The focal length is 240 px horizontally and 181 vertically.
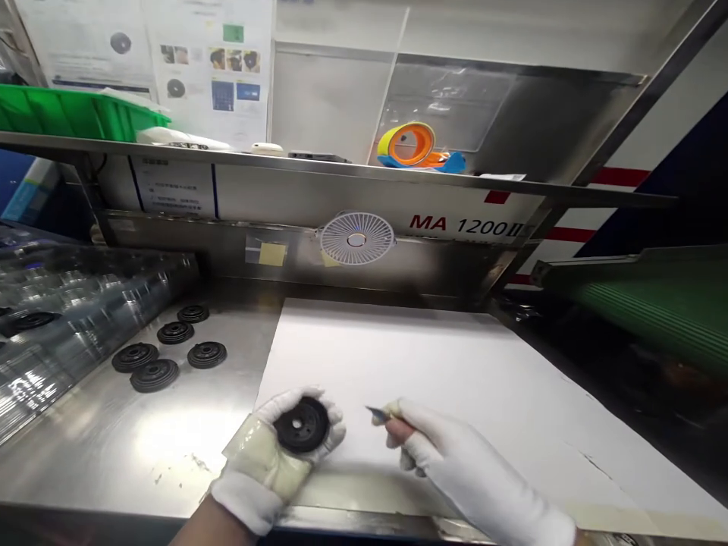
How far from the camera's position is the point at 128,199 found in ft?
1.69

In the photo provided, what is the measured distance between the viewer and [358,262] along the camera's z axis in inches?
20.67

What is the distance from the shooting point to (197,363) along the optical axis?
1.144 feet

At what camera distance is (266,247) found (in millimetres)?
605

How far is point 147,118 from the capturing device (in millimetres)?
328

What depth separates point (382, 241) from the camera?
1.675ft

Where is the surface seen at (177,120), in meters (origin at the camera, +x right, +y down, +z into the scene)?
(-0.370, -0.412, 0.397)

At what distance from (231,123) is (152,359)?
0.61 meters

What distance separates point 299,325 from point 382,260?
1.630 ft

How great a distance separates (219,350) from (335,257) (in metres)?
0.32

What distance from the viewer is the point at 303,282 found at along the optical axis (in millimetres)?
862

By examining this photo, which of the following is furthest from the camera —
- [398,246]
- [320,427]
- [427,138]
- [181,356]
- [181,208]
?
[398,246]

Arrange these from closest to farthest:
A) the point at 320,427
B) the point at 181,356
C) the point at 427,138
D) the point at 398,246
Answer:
the point at 320,427, the point at 181,356, the point at 427,138, the point at 398,246

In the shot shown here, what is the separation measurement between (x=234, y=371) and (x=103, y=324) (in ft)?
0.78

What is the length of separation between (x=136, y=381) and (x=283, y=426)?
0.813 ft

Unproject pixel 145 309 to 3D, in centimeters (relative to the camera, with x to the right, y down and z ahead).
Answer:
(-43.3, 9.9, 39.0)

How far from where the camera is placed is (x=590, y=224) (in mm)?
961

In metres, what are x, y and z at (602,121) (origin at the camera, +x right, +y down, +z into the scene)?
(0.442, -0.384, 0.571)

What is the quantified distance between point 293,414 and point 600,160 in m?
0.83

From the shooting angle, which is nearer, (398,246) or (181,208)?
(181,208)

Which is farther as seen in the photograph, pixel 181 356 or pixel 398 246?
pixel 398 246

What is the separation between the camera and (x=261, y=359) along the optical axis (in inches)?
15.86
